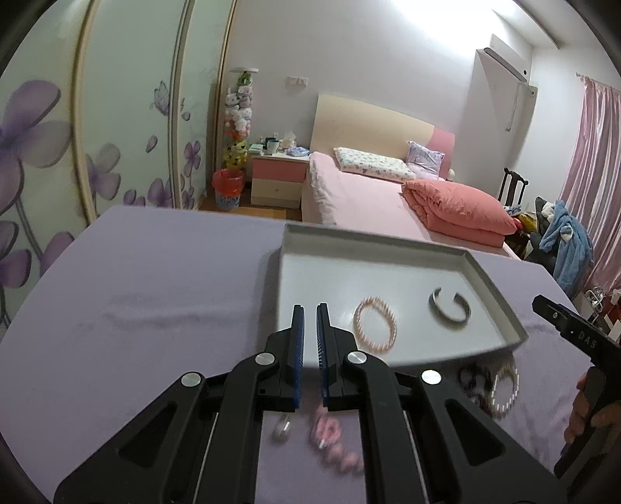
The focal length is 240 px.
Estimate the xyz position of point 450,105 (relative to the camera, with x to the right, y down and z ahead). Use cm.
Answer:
(143.9, -149.7, 179.7)

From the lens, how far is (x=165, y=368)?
161 millimetres

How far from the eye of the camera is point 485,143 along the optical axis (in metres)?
2.009

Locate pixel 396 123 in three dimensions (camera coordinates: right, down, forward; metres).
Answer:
(0.799, -1.184, 1.880)

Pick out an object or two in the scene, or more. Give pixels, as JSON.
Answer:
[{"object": "pink bead bracelet", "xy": [375, 324]}]

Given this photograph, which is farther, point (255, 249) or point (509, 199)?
point (509, 199)

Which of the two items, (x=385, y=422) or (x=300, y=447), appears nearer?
(x=385, y=422)

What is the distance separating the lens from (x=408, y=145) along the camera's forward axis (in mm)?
1987

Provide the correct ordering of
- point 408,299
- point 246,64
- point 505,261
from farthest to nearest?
1. point 246,64
2. point 505,261
3. point 408,299

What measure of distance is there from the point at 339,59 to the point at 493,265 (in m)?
2.067

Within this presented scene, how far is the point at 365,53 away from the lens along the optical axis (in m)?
1.539

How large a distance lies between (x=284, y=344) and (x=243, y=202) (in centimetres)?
202.1

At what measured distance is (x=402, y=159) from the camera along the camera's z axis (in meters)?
2.061

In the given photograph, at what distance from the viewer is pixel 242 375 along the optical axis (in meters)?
0.068

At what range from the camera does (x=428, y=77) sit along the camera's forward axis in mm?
1644

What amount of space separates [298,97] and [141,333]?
2.138 m

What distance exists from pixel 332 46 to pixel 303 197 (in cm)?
141.7

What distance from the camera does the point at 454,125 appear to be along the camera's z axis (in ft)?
6.305
